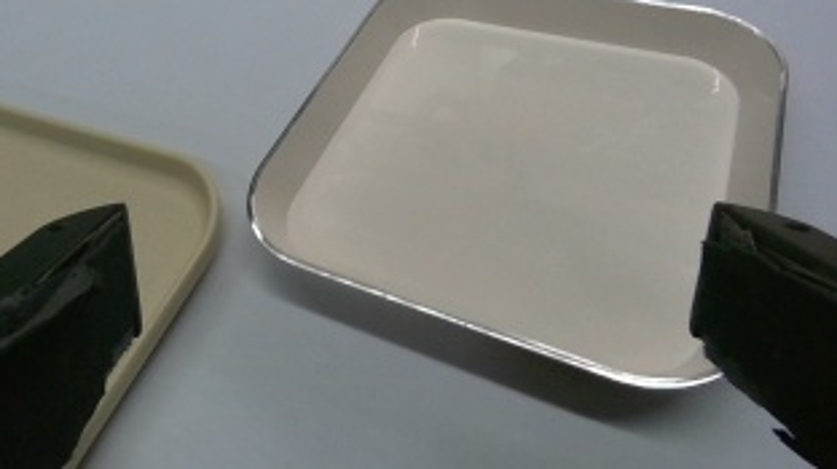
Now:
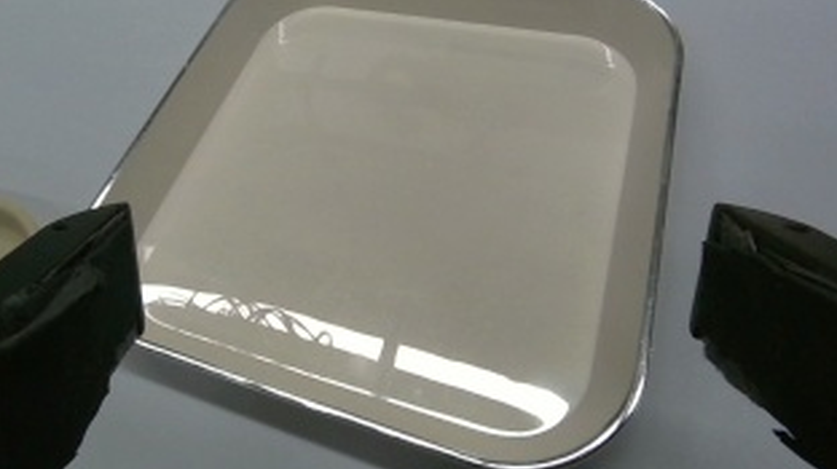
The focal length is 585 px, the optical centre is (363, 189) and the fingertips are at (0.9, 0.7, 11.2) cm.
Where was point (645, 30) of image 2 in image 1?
[750, 56]
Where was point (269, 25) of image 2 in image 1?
[404, 30]
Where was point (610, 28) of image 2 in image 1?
[717, 51]
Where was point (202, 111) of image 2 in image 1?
[348, 96]
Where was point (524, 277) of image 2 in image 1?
[633, 246]
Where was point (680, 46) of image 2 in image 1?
[785, 70]
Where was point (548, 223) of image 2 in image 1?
[656, 210]
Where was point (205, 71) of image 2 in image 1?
[353, 62]
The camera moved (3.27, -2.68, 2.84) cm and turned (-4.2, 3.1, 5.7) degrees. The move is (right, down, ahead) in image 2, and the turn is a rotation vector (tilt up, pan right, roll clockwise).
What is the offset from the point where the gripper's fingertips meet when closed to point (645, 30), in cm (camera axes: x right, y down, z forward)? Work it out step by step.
Match in image 1: (750, 56)
Lens distortion: small
With the camera's turn undone = (750, 56) rotated by (4.2, -3.1, -5.7) degrees = (697, -21)
Parallax in x = 697 - 645 = 52 px
Pixels from centre = 697 - 363 = 334 px
Depth = (focal length * move right - pixels from centre * move ahead) / parallax = (585 * 3.27 - 334 * 2.84) / 52 = (1912.95 - 948.56) / 52 = 964.39 / 52 = 18.5 cm
Right of the camera = (x - centre x) * depth / focal length = (645 - 363) * 18.5 / 585 = 8.9 cm
Down from the camera = (y - centre y) * depth / focal length = (30 - 189) * 18.5 / 585 = -5.0 cm
From the fingertips = (right, down, depth) - fingertips = (8.9, -5.0, 18.5) - (0.9, 0.7, 11.2) = (8.0, -5.7, 7.3) cm
Would closing now pinch that exact spot? no
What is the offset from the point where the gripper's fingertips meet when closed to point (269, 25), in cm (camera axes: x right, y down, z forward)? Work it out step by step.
Match in image 1: (404, 30)
Lens distortion: small
With the camera's turn undone = (404, 30) rotated by (4.2, -3.1, -5.7) degrees = (354, -19)
Parallax in x = 354 - 269 = 85 px
Pixels from centre = 354 - 363 = -9 px
Depth = (focal length * move right - pixels from centre * move ahead) / parallax = (585 * 3.27 - (-9) * 2.84) / 85 = (1912.95 - (-25.56)) / 85 = 1938.51 / 85 = 22.8 cm
Right of the camera = (x - centre x) * depth / focal length = (269 - 363) * 22.8 / 585 = -3.7 cm
Down from the camera = (y - centre y) * depth / focal length = (25 - 189) * 22.8 / 585 = -6.4 cm
From the fingertips = (right, down, depth) - fingertips = (-3.7, -6.4, 22.8) - (0.9, 0.7, 11.2) = (-4.6, -7.1, 11.6) cm
Would closing now pinch that exact spot? no
